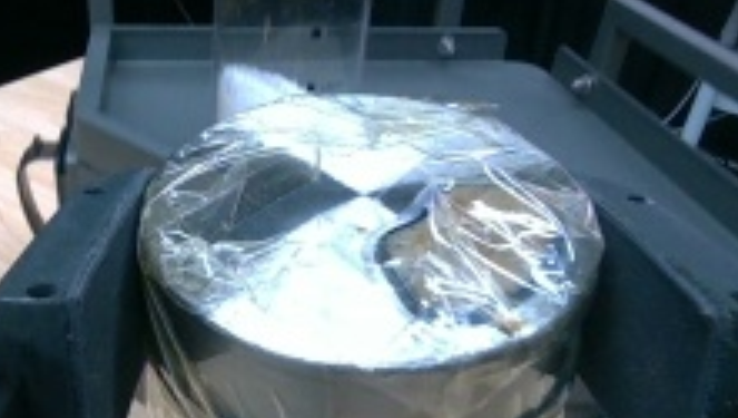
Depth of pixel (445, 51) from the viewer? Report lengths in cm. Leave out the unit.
35.5
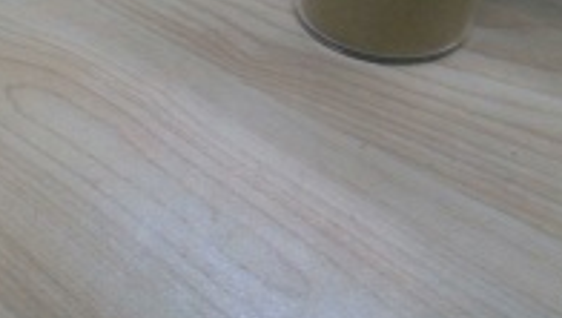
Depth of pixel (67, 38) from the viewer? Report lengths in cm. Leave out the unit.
16.3
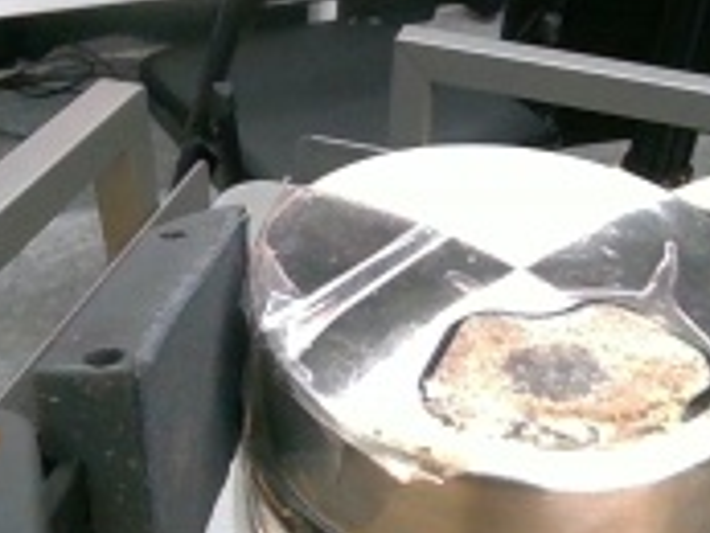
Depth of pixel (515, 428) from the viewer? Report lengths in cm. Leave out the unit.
7.1
